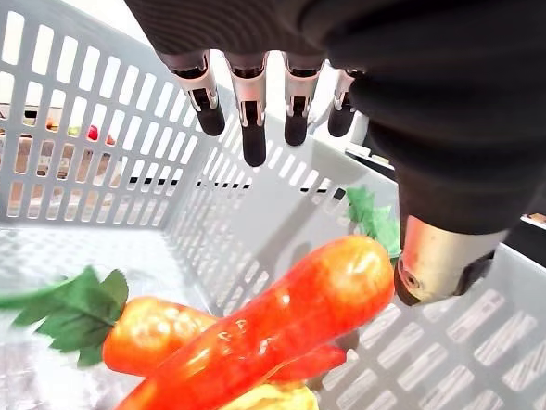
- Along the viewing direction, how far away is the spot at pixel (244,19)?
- approximately 7.2 centimeters
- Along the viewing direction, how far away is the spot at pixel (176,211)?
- approximately 35.1 centimeters
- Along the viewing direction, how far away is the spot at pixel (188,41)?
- approximately 8.3 centimeters
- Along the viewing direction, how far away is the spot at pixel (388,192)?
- approximately 18.4 centimeters
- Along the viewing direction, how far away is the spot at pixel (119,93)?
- approximately 25.1 centimeters
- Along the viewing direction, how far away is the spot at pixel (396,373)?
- approximately 16.9 centimeters
